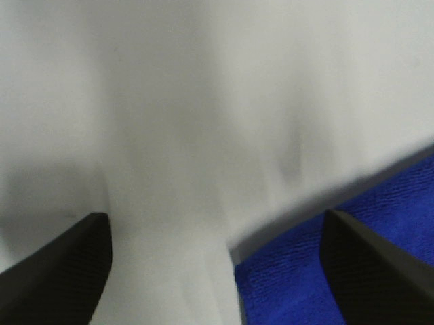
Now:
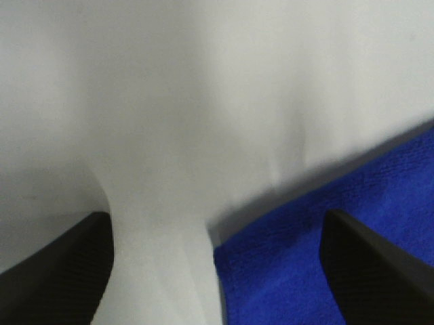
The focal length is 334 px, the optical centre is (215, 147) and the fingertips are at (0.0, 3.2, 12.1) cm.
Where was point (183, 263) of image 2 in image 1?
[204, 280]
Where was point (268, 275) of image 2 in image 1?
[286, 293]
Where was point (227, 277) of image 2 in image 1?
[247, 295]
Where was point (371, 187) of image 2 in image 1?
[384, 207]
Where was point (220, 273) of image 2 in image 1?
[241, 291]
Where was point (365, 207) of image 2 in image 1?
[378, 227]
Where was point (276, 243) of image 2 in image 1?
[293, 262]
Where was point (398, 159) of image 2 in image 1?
[408, 180]
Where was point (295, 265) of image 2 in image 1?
[312, 284]
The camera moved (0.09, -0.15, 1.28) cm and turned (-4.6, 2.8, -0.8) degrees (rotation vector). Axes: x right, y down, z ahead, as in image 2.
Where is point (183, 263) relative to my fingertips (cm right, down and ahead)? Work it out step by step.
Same point in image 1: (204, 280)
Lens distortion: small, but there's too little parallax to triangulate reliably
Estimated depth ≈ 14.0 cm
Right of the camera = (x - centre x) * depth / focal length = (183 - 215) * 14.0 / 334 = -1.3 cm
Down from the camera = (y - centre y) * depth / focal length = (263 - 147) * 14.0 / 334 = 4.9 cm
Offset = (right, down, depth) - fingertips = (-1.3, 4.9, 14.0) - (0.0, 3.2, 12.1) = (-1.3, 1.7, 1.9) cm
Between the fingers? no
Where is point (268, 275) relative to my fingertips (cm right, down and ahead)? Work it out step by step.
Same point in image 1: (286, 293)
Lens distortion: small
Without the rotation = (286, 293) rotated by (4.6, -2.8, 0.8) degrees = (265, 262)
Parallax in y = 262 - 275 = -13 px
Pixels from centre = 262 - 147 = 115 px
Depth = (focal length * move down - pixels from centre * move ahead) / parallax = (334 * (-0.15) - 115 * 1.28) / (-13) = (-50.1 - 147.2) / (-13) = -197.3 / (-13) = 15.2 cm
Right of the camera = (x - centre x) * depth / focal length = (268 - 215) * 15.2 / 334 = 2.4 cm
Down from the camera = (y - centre y) * depth / focal length = (275 - 147) * 15.2 / 334 = 5.8 cm
Offset = (right, down, depth) - fingertips = (2.4, 5.8, 15.2) - (0.0, 3.2, 12.1) = (2.4, 2.6, 3.1) cm
Between the fingers? no
